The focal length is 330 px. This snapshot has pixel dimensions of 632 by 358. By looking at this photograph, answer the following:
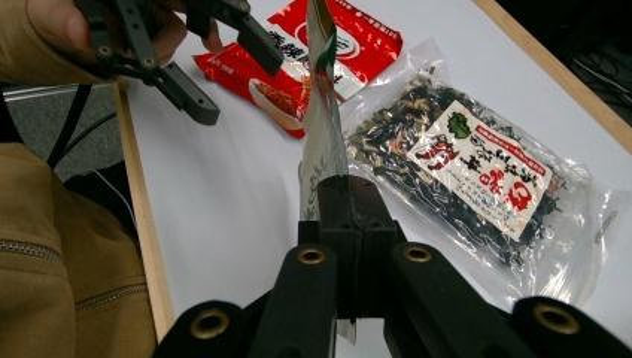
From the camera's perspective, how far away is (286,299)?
58mm

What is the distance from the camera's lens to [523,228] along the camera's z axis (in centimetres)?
28.4

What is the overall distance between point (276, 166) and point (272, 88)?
81 millimetres

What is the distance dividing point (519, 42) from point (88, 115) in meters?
1.230

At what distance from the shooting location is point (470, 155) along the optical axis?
309 millimetres

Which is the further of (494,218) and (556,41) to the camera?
(556,41)

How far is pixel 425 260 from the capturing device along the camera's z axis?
6.9cm

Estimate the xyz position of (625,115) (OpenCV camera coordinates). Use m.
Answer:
(1.387, -0.285, 1.444)

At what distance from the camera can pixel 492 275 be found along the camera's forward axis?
27.2 centimetres

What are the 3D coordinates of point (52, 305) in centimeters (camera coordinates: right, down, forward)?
(-15.5, 7.4, 19.0)

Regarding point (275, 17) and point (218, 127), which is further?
point (275, 17)

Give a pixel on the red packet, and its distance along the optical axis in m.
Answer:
(370, 39), 0.407 m

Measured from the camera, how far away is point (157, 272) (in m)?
0.254

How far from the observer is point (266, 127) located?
32.7 centimetres

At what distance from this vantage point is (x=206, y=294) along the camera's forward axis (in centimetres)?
24.3

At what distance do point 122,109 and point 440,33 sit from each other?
40.8 centimetres

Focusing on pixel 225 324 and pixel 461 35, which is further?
pixel 461 35

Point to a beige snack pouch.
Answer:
(321,112)

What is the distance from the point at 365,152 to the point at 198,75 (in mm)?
200
